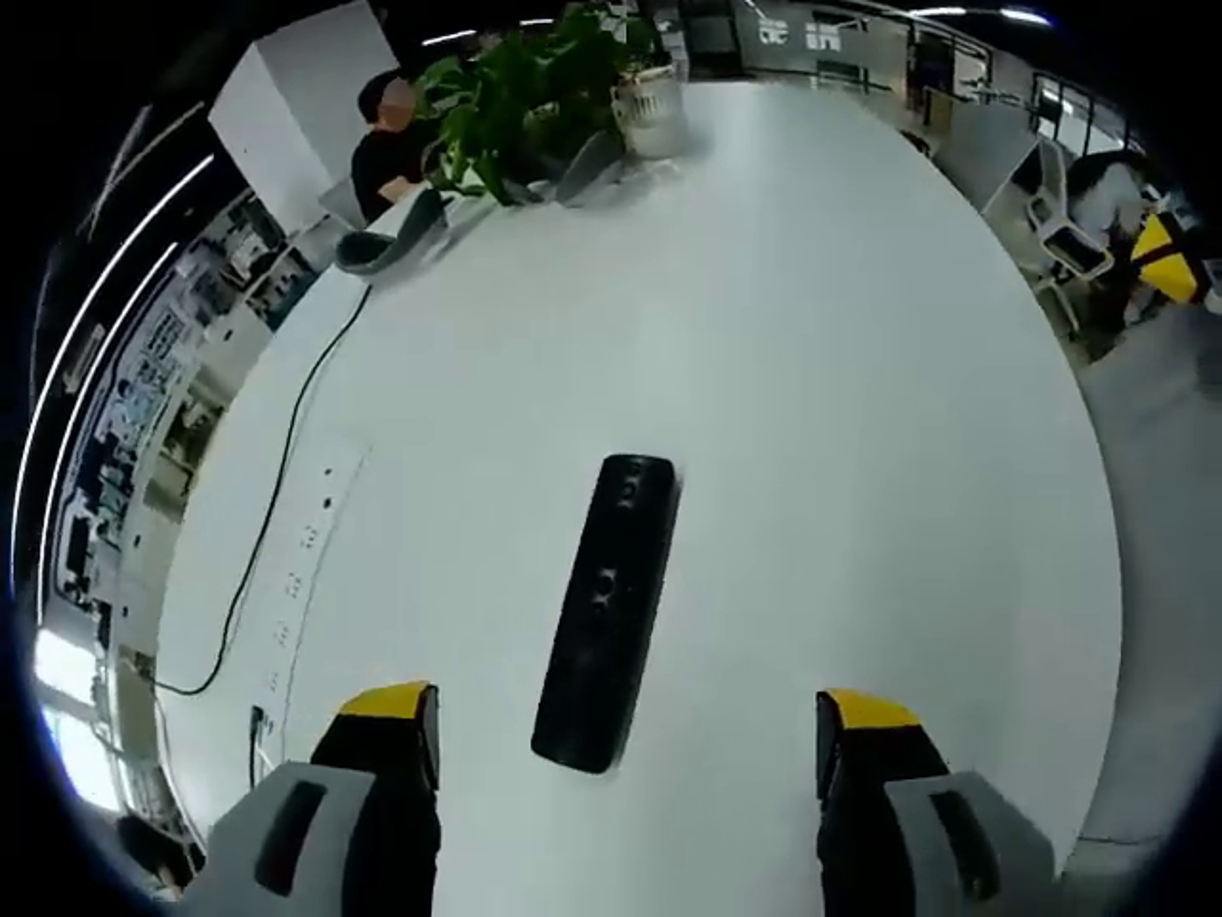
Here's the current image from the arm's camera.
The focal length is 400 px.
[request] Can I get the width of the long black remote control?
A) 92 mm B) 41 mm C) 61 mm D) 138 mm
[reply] B
